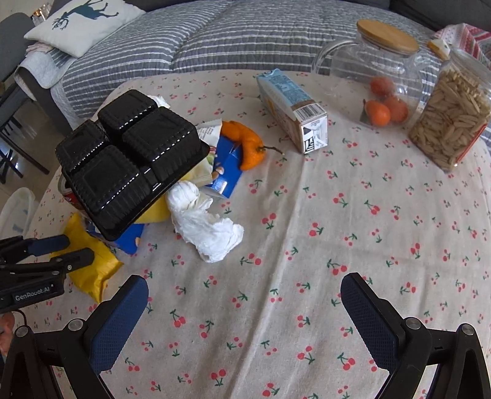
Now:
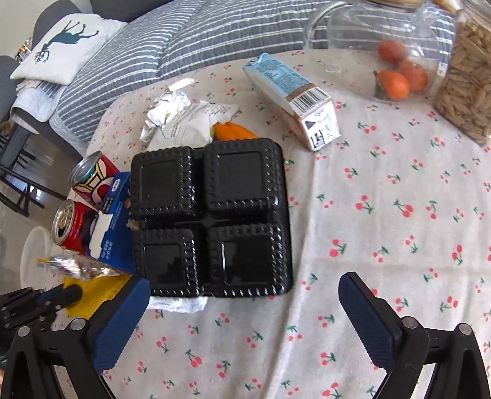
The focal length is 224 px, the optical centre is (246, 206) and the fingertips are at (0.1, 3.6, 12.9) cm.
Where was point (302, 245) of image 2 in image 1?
[287, 223]
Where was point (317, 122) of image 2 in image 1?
[312, 130]
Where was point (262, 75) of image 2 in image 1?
[273, 86]
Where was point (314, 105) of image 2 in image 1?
[313, 116]
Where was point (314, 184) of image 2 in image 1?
[302, 178]
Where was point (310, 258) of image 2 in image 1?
[293, 235]
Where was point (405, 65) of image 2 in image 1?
[390, 99]
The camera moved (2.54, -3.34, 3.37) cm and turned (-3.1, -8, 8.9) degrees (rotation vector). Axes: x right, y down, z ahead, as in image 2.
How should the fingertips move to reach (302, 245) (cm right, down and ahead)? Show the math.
Same point in image 1: (287, 223)
Lens distortion: small
Without the rotation = (287, 223) rotated by (3.1, 8, -8.9) degrees = (321, 202)
Parallax in y = 202 - 245 = -43 px
Pixels from centre = 202 - 206 = -4 px
Depth = (focal length * move down - pixels from centre * move ahead) / parallax = (224 * (-3.34) - (-4) * 3.37) / (-43) = (-748.16 - (-13.48)) / (-43) = -734.68 / (-43) = 17.1 cm
Right of the camera ≈ 4.4 cm
Down from the camera ≈ 3.1 cm
Offset = (right, down, depth) - fingertips = (4.4, 3.1, 17.1) - (0.1, 3.6, 12.9) = (4.3, -0.5, 4.2) cm
Between the fingers? no
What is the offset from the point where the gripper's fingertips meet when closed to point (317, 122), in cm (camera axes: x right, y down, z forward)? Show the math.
Same point in image 1: (312, 130)
Lens distortion: small
Without the rotation = (312, 130) rotated by (3.1, 8, -8.9) degrees = (335, 99)
Parallax in y = 99 - 122 = -23 px
Pixels from centre = 99 - 206 = -107 px
Depth = (focal length * move down - pixels from centre * move ahead) / parallax = (224 * (-3.34) - (-107) * 3.37) / (-23) = (-748.16 - (-360.59)) / (-23) = -387.57 / (-23) = 16.9 cm
Right of the camera ≈ 5.8 cm
Down from the camera ≈ -6.8 cm
Offset = (right, down, depth) - fingertips = (5.8, -6.8, 16.9) - (0.1, 3.6, 12.9) = (5.7, -10.4, 4.0) cm
Between the fingers? no
